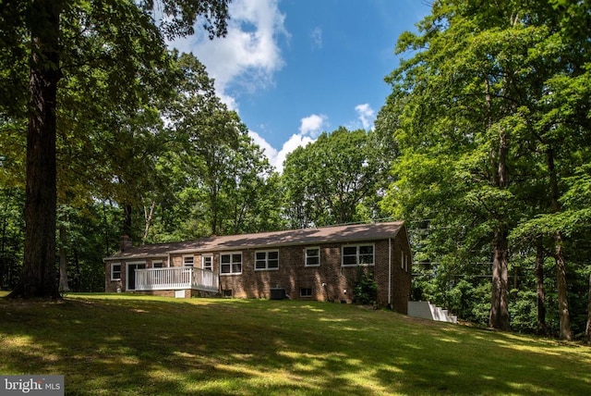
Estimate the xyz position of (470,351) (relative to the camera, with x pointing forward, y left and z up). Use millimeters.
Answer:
(10648, -4455, -3891)

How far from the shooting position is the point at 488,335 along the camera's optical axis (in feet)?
49.3

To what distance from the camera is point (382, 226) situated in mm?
23609

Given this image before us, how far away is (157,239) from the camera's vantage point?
39875mm

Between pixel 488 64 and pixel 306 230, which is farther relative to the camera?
pixel 306 230

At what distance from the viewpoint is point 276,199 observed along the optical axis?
1699 inches

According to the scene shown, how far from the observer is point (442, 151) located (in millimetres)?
20672

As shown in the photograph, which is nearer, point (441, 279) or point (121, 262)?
point (441, 279)

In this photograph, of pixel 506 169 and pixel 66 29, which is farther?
pixel 506 169

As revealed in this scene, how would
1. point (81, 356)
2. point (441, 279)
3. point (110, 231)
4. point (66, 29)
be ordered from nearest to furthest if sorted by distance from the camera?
1. point (81, 356)
2. point (66, 29)
3. point (441, 279)
4. point (110, 231)

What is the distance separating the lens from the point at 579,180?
1371 cm

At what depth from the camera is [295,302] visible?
2038 cm

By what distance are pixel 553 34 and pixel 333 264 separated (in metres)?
13.9

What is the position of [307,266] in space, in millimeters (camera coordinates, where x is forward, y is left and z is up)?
(23109, -638, -3750)

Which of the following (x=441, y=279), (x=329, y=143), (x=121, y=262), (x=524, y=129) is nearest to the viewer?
(x=524, y=129)

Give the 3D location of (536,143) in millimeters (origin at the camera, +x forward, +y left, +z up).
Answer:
(17422, -10058, 2250)

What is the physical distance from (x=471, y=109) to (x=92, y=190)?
16.5 meters

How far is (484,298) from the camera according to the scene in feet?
107

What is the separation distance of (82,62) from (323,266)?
15305 mm

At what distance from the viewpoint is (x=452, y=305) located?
110 feet

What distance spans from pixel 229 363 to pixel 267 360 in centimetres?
79

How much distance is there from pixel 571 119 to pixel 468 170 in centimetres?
433

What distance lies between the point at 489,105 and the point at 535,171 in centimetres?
369
